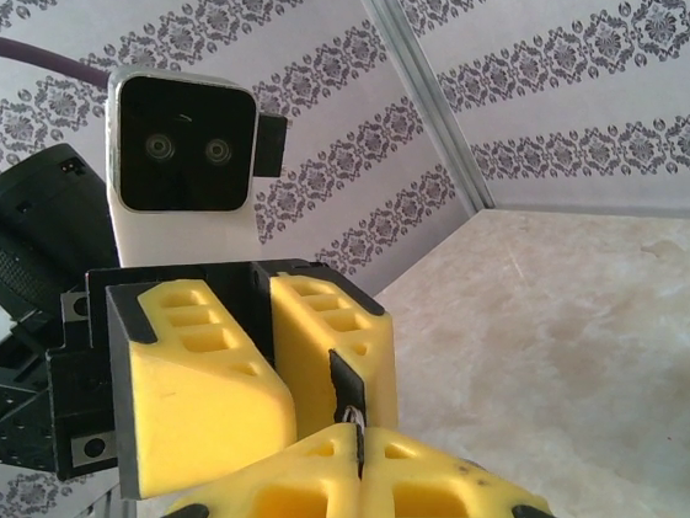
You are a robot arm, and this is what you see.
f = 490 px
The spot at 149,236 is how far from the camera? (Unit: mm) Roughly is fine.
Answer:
About 173 millimetres from the camera.
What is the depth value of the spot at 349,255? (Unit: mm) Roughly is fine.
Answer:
The depth is 828 millimetres.
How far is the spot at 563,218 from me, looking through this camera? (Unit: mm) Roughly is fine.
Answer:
678 millimetres, roughly.
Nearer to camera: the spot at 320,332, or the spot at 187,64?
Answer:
The closer one is the spot at 320,332.
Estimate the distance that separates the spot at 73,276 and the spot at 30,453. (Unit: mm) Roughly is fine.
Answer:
I get 102 millimetres.
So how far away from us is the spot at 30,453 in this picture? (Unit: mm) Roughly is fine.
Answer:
Somewhere near 240 millimetres.
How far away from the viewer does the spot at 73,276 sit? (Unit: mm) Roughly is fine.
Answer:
Somewhere near 210 millimetres.
